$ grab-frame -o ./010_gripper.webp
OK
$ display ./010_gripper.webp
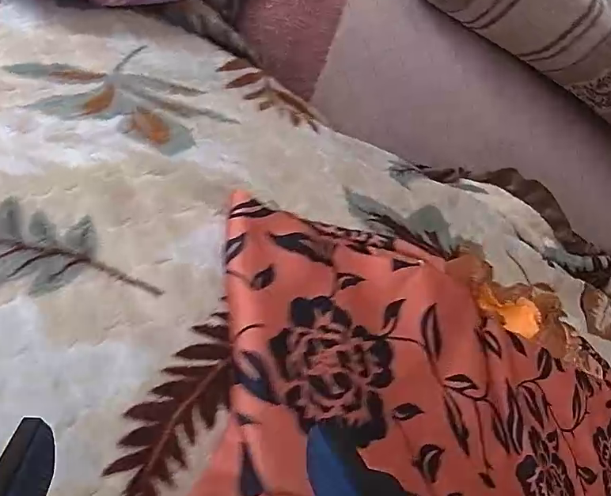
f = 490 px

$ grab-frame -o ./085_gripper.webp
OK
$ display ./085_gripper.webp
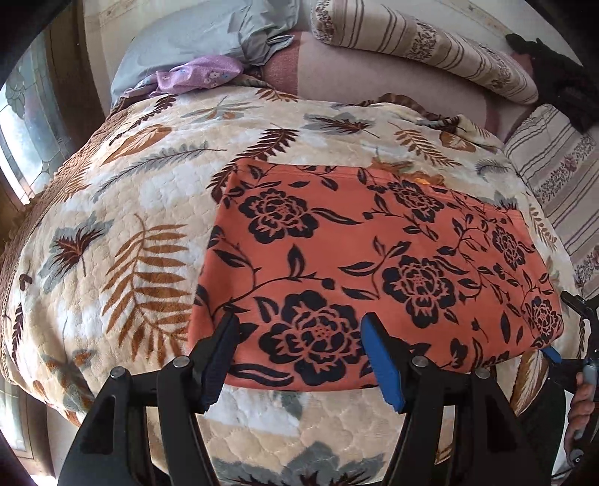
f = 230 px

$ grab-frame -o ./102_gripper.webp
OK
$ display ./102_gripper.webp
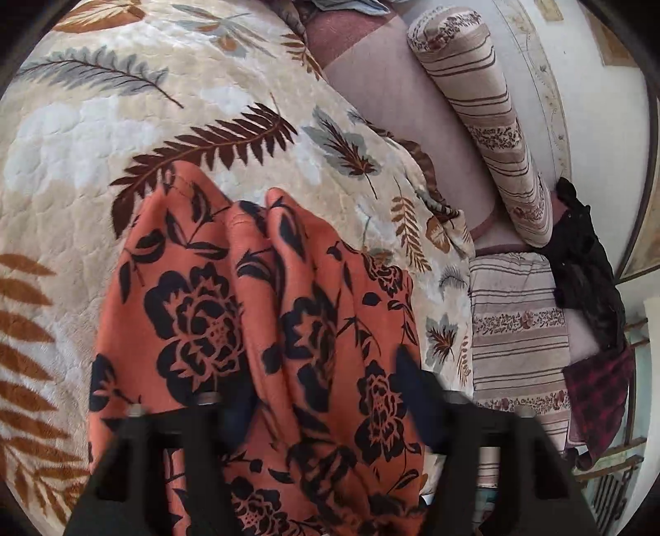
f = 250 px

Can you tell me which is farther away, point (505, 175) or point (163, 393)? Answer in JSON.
{"value": "point (505, 175)"}
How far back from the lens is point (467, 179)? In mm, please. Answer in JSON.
{"value_mm": 547}
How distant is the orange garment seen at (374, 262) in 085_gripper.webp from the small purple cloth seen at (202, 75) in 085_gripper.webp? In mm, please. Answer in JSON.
{"value_mm": 567}
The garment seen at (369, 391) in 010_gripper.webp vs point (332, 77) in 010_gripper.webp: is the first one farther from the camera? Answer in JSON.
{"value": false}
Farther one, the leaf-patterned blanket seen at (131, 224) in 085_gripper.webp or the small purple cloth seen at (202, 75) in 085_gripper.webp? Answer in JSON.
{"value": "small purple cloth"}
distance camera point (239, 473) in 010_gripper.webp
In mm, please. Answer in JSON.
{"value_mm": 164}
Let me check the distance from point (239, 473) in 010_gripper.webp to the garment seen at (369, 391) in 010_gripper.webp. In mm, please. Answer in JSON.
{"value_mm": 81}
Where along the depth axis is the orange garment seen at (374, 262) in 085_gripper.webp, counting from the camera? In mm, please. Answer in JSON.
{"value_mm": 196}
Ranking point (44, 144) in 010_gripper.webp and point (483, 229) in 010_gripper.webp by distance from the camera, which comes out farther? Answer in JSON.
{"value": "point (483, 229) in 010_gripper.webp"}
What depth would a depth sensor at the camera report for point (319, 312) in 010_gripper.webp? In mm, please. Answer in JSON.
{"value_mm": 238}
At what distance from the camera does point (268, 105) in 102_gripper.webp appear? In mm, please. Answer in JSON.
{"value_mm": 220}
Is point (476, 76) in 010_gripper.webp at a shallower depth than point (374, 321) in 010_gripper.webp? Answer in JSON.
{"value": false}
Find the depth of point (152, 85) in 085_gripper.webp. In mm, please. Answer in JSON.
{"value_mm": 405}
